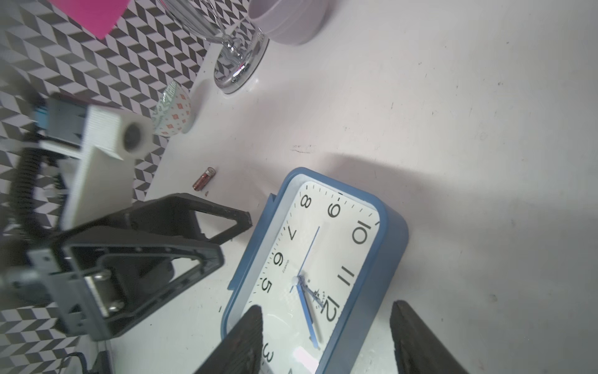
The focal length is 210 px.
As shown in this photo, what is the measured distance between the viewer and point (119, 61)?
0.480m

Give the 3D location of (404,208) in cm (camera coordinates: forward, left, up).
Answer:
(15.0, -7.1, -1.1)

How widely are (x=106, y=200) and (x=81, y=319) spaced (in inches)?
2.77

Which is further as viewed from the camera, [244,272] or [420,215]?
[244,272]

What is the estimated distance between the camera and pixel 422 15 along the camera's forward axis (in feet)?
0.640

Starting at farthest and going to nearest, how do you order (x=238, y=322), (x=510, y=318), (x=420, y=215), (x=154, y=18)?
1. (x=154, y=18)
2. (x=420, y=215)
3. (x=510, y=318)
4. (x=238, y=322)

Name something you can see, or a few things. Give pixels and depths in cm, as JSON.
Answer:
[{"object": "battery", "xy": [204, 178], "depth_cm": 32.2}]

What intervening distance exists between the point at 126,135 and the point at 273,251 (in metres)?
0.134

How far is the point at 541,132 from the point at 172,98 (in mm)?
503

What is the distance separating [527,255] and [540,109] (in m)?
0.082

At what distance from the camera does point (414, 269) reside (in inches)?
5.28

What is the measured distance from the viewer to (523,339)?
0.100 meters

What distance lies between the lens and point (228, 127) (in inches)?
13.65

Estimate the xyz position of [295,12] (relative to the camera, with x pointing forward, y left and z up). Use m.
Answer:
(0.242, 0.011, 0.194)

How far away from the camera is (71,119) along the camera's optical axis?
0.461 feet

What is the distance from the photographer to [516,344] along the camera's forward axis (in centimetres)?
10.1

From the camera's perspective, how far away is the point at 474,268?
11.8 cm

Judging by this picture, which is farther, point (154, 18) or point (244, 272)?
point (154, 18)
